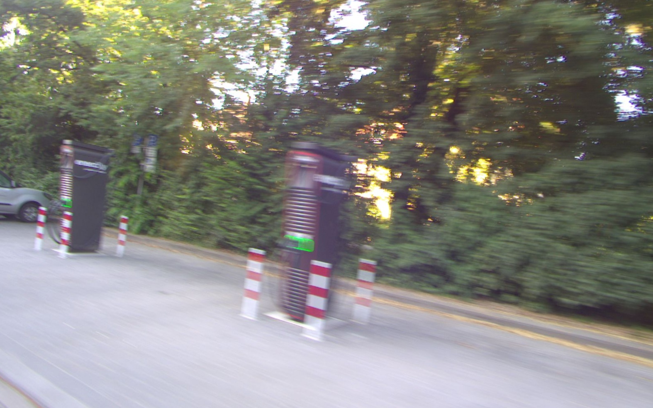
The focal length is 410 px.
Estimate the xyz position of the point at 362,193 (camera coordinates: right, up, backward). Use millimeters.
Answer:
(899, 260, -10165)

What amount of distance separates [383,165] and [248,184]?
13.0 ft

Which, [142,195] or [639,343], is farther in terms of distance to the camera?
[142,195]

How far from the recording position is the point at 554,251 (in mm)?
7139

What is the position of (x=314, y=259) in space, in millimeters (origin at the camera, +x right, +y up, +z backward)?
(-154, -697, -5314)

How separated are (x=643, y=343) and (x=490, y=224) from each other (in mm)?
2978

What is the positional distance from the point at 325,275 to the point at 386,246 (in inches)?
159

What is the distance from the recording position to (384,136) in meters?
9.52

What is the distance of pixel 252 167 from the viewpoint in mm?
11231

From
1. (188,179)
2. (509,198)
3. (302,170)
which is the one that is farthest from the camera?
(188,179)

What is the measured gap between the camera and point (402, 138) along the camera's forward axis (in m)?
9.08

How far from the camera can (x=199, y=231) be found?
41.4 feet

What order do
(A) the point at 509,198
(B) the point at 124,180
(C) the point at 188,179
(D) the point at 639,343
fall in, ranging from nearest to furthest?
(D) the point at 639,343, (A) the point at 509,198, (C) the point at 188,179, (B) the point at 124,180

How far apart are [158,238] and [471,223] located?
954 cm

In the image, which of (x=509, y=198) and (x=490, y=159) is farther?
(x=509, y=198)

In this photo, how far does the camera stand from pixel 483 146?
340 inches

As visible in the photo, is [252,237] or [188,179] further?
[188,179]

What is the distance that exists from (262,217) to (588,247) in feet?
24.5

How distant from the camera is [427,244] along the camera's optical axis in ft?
28.2

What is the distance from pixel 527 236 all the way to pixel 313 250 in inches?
169

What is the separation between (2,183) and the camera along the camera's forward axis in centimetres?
1346

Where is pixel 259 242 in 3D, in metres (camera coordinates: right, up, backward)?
(-1.80, -1.01, -11.10)

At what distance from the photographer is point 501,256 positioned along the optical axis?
762cm
